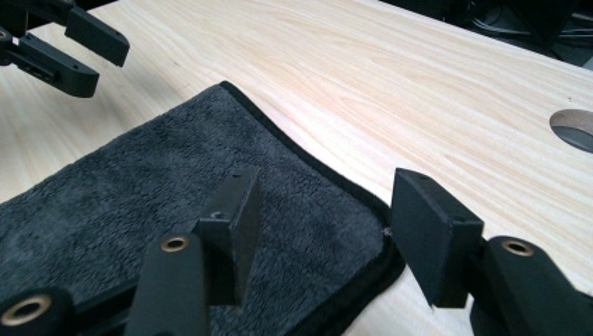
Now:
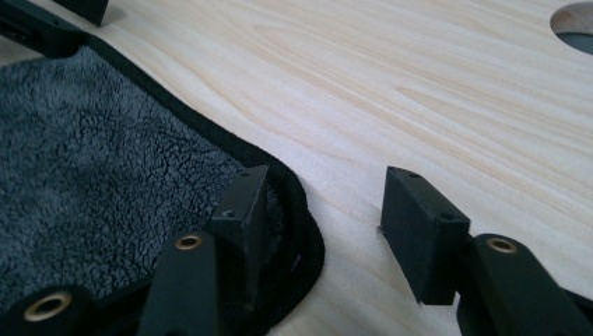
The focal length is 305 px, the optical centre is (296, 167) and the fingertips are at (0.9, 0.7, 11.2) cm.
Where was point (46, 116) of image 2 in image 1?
[209, 149]
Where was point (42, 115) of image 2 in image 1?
[206, 148]
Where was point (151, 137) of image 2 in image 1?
[288, 172]
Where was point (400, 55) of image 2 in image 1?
[447, 132]
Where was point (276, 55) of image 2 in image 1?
[359, 122]
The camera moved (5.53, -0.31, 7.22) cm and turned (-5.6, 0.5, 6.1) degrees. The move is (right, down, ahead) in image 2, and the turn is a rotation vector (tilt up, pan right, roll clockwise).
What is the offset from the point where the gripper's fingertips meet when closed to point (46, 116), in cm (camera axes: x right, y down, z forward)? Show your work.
Same point in image 1: (209, 149)
Lens distortion: small
Without the rotation = (209, 149) rotated by (5.6, -0.5, -6.1) degrees = (202, 128)
Parallax in x = 202 - 46 = 156 px
Pixels from centre = 202 - 296 = -94 px
Depth = (focal length × move right - pixels from centre × move ahead) / parallax = (305 × 5.53 - (-94) × 7.22) / 156 = (1686.65 - (-678.68)) / 156 = 2365.33 / 156 = 15.2 cm
Right of the camera ≈ -12.6 cm
Down from the camera ≈ -2.6 cm
Offset = (right, down, depth) - fingertips = (-12.6, -2.6, 15.2) - (0.9, 0.7, 11.2) = (-13.5, -3.3, 4.0) cm
If I closed now, would that point be between the fingertips? no
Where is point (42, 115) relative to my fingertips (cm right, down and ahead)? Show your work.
Same point in image 1: (206, 148)
Lens distortion: small
Without the rotation = (206, 148) rotated by (5.6, -0.5, -6.1) degrees = (199, 128)
Parallax in x = 199 - 42 = 157 px
Pixels from centre = 199 - 296 = -97 px
Depth = (focal length × move right - pixels from centre × move ahead) / parallax = (305 × 5.53 - (-97) × 7.22) / 157 = (1686.65 - (-700.34)) / 157 = 2386.99 / 157 = 15.2 cm
Right of the camera = (x - centre x) × depth / focal length = (42 - 296) × 15.2 / 305 = -12.7 cm
Down from the camera = (y - centre y) × depth / focal length = (115 - 167) × 15.2 / 305 = -2.6 cm
Offset = (right, down, depth) - fingertips = (-12.7, -2.6, 15.2) - (0.9, 0.7, 11.2) = (-13.6, -3.3, 4.0) cm
If I closed now, would that point be between the fingertips? no
